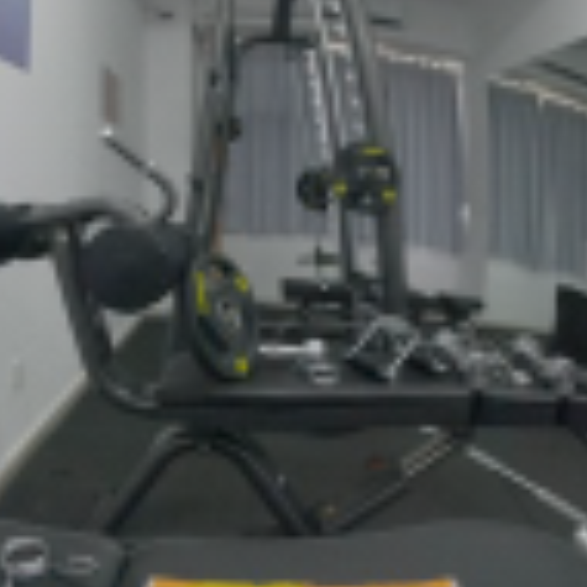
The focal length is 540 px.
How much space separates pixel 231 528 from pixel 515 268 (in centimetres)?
470.5

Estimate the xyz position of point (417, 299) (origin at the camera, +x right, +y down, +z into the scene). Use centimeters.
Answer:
(77.2, 1.0, 331.8)

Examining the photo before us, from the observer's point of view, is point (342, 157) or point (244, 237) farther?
point (244, 237)

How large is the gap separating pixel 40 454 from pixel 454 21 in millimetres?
4989

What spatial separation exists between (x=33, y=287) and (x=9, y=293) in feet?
0.78

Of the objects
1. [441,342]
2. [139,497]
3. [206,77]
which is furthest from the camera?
[206,77]

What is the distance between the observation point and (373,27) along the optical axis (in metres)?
4.49

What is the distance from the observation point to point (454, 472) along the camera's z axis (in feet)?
6.78

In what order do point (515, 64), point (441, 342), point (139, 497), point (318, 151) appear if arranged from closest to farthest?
point (139, 497) < point (441, 342) < point (515, 64) < point (318, 151)

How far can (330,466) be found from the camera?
6.637ft

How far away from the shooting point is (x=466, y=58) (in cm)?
469.2

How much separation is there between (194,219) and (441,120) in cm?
362.2

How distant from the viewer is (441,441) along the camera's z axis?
1255mm

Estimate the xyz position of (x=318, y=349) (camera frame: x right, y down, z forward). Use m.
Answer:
(0.056, 0.119, 1.190)

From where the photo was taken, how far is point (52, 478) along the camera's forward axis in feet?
5.50

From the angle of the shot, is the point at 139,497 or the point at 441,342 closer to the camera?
the point at 139,497

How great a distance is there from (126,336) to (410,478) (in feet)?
9.11

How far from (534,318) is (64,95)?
498.7 centimetres

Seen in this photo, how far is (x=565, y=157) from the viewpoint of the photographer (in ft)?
16.91

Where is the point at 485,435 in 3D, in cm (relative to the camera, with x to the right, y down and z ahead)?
(97.1, 63.2, 249.3)

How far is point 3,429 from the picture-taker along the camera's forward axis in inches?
63.02

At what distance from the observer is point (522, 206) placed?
5.21m
